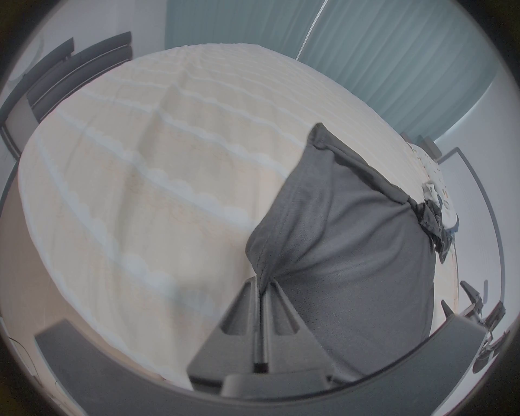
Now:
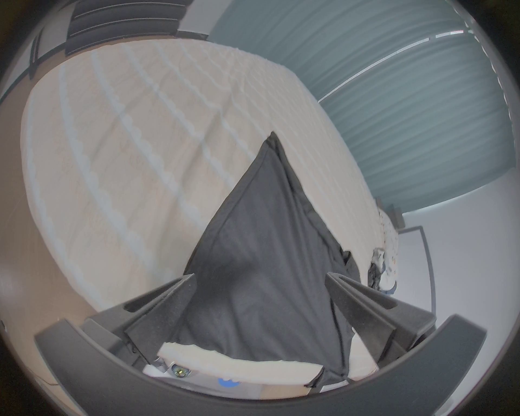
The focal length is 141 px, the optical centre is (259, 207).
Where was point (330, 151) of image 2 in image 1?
[327, 92]
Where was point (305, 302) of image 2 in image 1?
[366, 265]
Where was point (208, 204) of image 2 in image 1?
[172, 162]
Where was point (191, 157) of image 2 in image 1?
[147, 129]
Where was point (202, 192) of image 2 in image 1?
[162, 154]
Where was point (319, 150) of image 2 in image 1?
[313, 92]
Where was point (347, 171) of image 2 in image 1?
[357, 108]
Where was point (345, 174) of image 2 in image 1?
[356, 111]
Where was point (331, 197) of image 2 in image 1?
[348, 130]
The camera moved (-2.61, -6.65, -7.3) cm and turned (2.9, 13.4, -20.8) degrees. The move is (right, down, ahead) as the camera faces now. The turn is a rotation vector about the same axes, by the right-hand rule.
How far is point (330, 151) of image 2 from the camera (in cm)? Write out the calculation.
In image 1: (327, 92)
Lens distortion: too large to triangulate
Estimated depth ≈ 58.5 cm
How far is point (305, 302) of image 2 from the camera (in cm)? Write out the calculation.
In image 1: (366, 265)
Lens distortion: too large to triangulate
Estimated depth ≈ 23.2 cm
